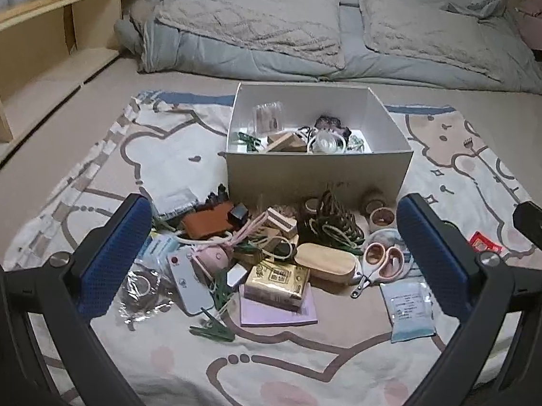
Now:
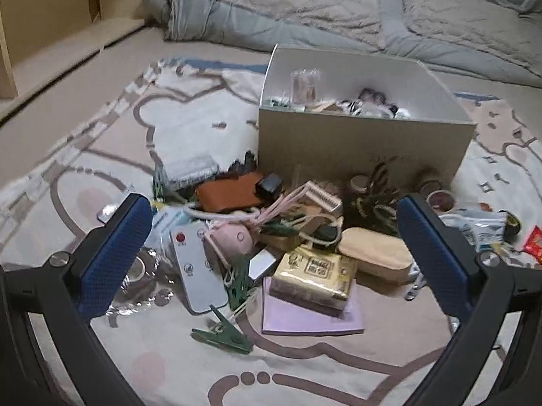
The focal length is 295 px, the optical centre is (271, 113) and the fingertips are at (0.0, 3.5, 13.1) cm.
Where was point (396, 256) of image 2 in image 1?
[341, 264]
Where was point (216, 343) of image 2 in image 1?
[208, 335]
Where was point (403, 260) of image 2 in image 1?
[346, 268]
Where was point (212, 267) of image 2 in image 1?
[200, 280]
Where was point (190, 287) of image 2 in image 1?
[185, 296]
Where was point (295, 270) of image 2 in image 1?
[261, 278]
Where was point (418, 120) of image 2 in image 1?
[361, 152]
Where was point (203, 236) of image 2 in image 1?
[191, 258]
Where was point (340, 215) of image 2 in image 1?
[295, 234]
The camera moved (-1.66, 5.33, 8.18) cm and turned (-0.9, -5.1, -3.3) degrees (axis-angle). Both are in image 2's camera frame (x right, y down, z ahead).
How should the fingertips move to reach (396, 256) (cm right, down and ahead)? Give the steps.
In image 1: (341, 264)
Lens distortion: too large to triangulate
Estimated depth ~ 24.4 cm
Right of the camera ~ 12.1 cm
Down from the camera ~ 14.0 cm
Offset = (right, down, depth) - fingertips = (12.1, 14.0, 24.4) - (0.0, 3.5, 13.1) = (12.1, 10.5, 11.3) cm
Would the fingertips close on that exact spot? no
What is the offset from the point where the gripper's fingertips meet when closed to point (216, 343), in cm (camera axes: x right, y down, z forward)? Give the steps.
In image 1: (208, 335)
Lens distortion: too large to triangulate
Estimated depth ~ 18.5 cm
Right of the camera ~ -4.6 cm
Down from the camera ~ 19.1 cm
Offset = (right, down, depth) - fingertips = (-4.6, 19.1, 18.5) - (0.0, 3.5, 13.1) = (-4.6, 15.6, 5.4) cm
Would the fingertips close on that exact spot? no
